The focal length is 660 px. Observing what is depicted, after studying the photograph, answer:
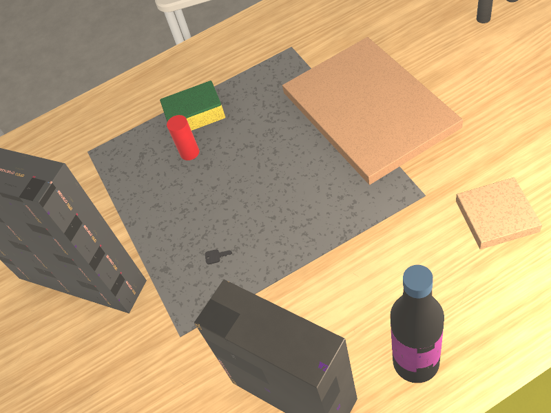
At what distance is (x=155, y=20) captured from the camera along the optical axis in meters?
2.686

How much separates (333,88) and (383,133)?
0.437 ft

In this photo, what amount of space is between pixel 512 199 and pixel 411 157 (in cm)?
16.8

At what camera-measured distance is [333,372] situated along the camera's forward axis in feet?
2.267

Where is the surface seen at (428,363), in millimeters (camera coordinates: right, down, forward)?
(183, 189, 793)

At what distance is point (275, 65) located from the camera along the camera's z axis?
3.964 ft

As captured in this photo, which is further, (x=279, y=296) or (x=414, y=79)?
(x=414, y=79)

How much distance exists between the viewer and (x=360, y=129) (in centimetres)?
106.3

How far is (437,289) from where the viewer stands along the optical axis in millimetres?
911

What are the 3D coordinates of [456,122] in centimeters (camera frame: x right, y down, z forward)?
(28.4, -13.3, 103.8)

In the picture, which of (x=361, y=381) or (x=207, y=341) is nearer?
(x=207, y=341)

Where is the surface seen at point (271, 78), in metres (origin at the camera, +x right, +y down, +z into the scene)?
(-0.007, -0.232, 1.191)

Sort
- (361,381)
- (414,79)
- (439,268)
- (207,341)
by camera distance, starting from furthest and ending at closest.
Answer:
(414,79), (439,268), (361,381), (207,341)

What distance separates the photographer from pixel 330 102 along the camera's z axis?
1.105 m

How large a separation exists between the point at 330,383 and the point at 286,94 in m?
0.595

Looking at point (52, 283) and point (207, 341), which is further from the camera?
point (52, 283)

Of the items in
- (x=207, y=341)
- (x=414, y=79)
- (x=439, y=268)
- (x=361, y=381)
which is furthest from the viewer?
(x=414, y=79)

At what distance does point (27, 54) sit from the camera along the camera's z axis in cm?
269.9

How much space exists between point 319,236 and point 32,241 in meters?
0.403

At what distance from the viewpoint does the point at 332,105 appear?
3.612 ft

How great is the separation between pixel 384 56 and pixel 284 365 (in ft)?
2.149

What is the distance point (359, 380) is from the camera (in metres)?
0.858

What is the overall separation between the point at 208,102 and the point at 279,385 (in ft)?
1.821
